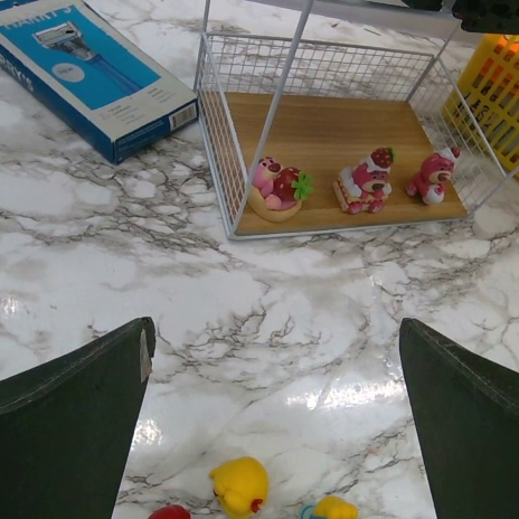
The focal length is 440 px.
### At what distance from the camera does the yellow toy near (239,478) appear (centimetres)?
Somewhere near 28.4 centimetres.

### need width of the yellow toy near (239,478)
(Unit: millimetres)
The yellow toy near (239,478): about 35 millimetres.

